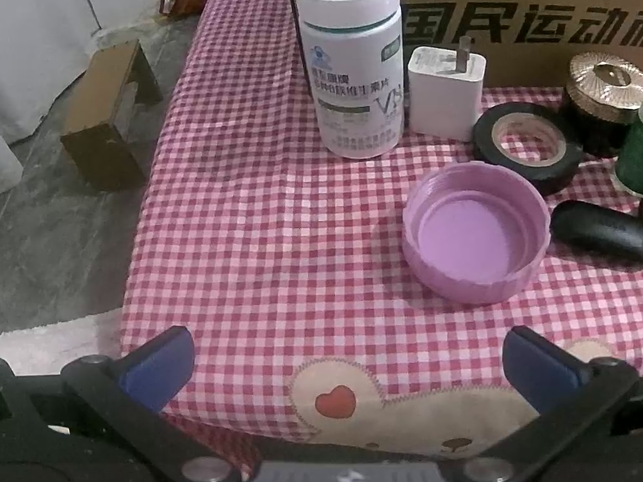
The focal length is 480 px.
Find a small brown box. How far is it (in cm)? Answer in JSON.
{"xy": [107, 115], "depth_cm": 79.7}
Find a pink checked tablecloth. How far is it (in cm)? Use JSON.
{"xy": [248, 243], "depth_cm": 25.4}
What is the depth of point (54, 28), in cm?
109.7
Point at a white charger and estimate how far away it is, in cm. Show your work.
Pixel: (446, 91)
Edge pixels: (409, 88), (481, 95)
Size in the image = √((481 - 409)² + (95 - 88)²) = 72 px
Actual size ≈ 4.2 cm
Distance = focal length × actual size / size in the image = 480 × 4.2 / 72 = 28.0 cm
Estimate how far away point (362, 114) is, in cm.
25.2
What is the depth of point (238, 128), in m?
0.31
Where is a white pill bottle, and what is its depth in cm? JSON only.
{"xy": [350, 64], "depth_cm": 22.7}
